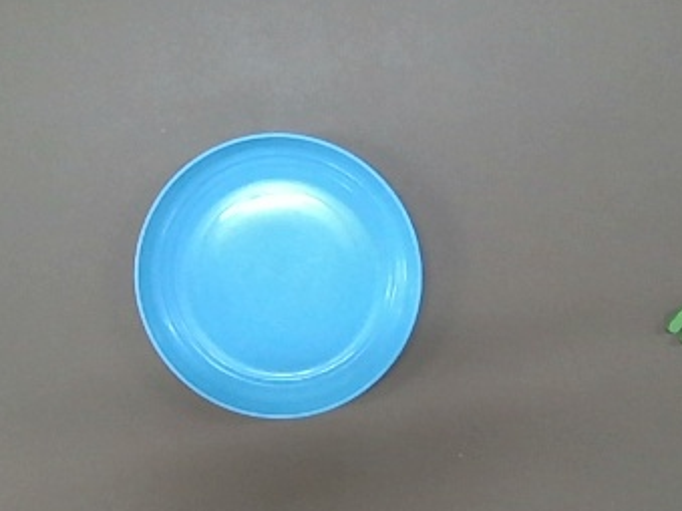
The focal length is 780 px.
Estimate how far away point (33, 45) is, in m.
0.537
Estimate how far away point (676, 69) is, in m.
0.534
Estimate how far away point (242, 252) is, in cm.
55.0
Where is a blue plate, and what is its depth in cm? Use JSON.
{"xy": [276, 254], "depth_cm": 55.0}
